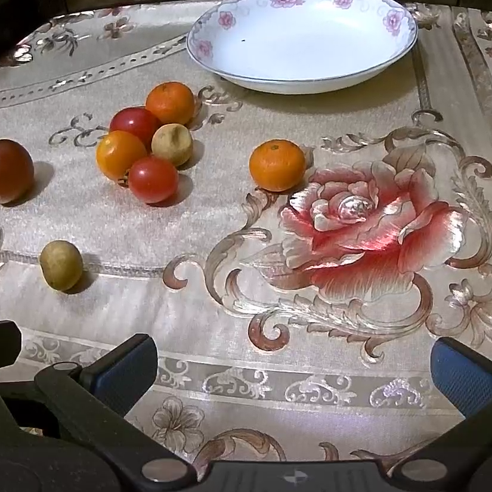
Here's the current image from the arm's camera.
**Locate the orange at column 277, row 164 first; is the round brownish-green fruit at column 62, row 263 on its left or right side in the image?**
Left

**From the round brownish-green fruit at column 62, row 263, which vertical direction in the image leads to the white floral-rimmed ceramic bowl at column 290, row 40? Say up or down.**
Up

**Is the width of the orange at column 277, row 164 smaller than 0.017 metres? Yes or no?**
No

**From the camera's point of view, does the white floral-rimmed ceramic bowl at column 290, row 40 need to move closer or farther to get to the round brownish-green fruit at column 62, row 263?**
Closer

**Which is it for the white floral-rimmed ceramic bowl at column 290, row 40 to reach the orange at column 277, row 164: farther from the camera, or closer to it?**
Closer

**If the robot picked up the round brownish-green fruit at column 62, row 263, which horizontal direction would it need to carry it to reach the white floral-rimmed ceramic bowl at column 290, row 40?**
Right

